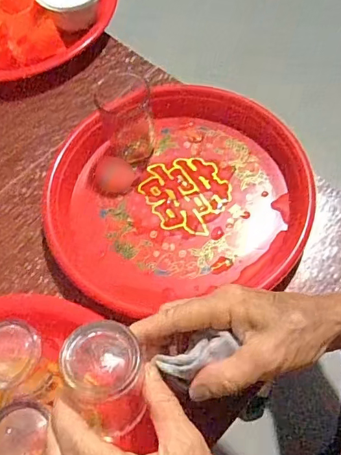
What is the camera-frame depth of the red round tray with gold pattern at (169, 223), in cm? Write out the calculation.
Opposite edges: (43, 199), (316, 199)
True size across the view ~ 27.6 cm
Size in the image = 316 - 43 = 273 px
Focal length ~ 460 px
Distance = focal length * true size / size in the image = 460 * 27.6 / 273 = 46.5 cm
